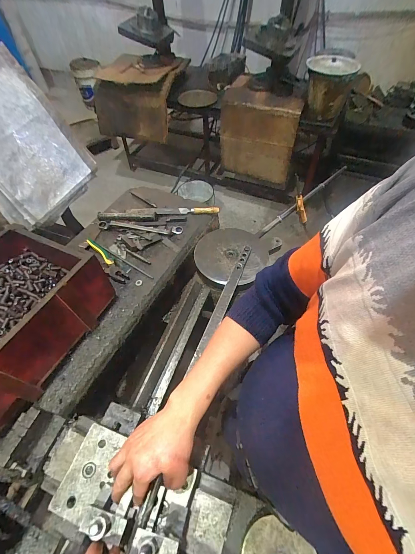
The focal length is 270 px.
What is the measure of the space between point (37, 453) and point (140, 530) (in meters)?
0.219

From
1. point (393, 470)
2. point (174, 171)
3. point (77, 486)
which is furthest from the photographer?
point (174, 171)

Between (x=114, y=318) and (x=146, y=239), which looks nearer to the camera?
(x=114, y=318)

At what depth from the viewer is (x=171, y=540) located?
1.050ft

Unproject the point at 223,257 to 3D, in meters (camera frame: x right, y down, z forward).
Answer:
(0.041, -0.049, 0.684)

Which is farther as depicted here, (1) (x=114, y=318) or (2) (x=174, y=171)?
(2) (x=174, y=171)

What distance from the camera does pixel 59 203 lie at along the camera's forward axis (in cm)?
72.9

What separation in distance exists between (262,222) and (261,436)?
1838mm

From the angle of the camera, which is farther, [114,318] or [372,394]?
[114,318]

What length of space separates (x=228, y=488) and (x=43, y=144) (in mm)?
820

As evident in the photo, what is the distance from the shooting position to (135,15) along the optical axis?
1467mm

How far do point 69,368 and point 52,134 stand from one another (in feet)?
1.874

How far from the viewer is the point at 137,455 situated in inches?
12.71

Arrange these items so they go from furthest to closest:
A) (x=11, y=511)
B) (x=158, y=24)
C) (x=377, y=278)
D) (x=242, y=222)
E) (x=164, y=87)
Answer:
1. (x=242, y=222)
2. (x=164, y=87)
3. (x=158, y=24)
4. (x=11, y=511)
5. (x=377, y=278)

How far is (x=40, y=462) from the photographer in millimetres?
424

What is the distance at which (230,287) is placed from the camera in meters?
0.621

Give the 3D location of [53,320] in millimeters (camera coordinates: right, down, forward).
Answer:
(-297, 84, 512)

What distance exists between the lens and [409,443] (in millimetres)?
175

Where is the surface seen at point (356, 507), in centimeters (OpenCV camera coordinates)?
(11.7, 18.2, 21.0)

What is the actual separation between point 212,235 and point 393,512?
617 mm

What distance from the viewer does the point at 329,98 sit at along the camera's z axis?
1.375 metres

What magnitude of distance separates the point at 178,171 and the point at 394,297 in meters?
2.343

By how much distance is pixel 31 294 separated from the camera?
21.87 inches
